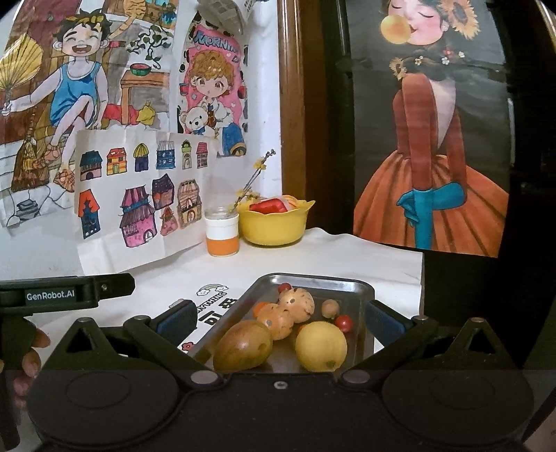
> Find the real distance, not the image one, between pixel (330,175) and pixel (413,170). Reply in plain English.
Around 30.6 cm, point to point.
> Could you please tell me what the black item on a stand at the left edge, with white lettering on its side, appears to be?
A tripod
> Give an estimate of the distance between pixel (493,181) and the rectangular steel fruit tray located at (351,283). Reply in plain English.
71.3 cm
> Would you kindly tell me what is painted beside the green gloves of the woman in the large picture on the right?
Her gloves are blue, not green; an orange skirt is beside them.
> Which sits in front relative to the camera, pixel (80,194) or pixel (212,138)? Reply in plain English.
Pixel (80,194) is in front.
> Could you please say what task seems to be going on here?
The gripper seems to be picking up or placing fruit and vegetables at a table.
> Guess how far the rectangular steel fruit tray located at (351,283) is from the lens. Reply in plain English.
43.6 cm from the camera.
